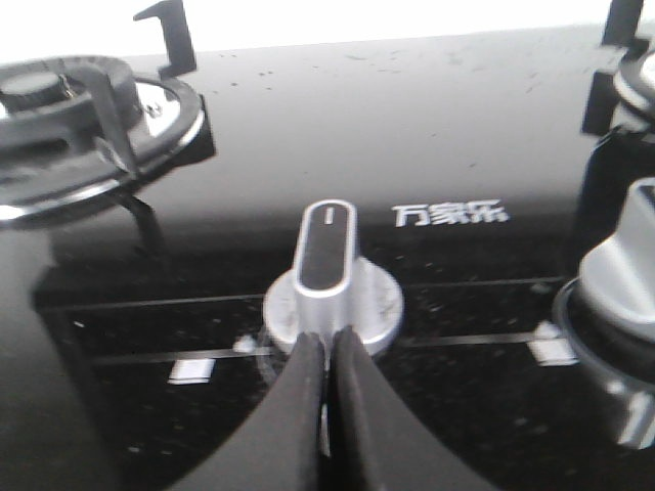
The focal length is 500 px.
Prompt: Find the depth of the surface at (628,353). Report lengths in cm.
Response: 15.6 centimetres

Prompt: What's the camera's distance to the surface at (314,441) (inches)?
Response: 2.8 inches

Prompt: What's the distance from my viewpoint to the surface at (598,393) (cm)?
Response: 14.7 centimetres

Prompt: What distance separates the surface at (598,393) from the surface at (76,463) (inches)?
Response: 5.9 inches

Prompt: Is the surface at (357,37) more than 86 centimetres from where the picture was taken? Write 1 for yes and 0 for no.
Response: 0

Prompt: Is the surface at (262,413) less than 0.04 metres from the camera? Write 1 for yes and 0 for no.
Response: 0

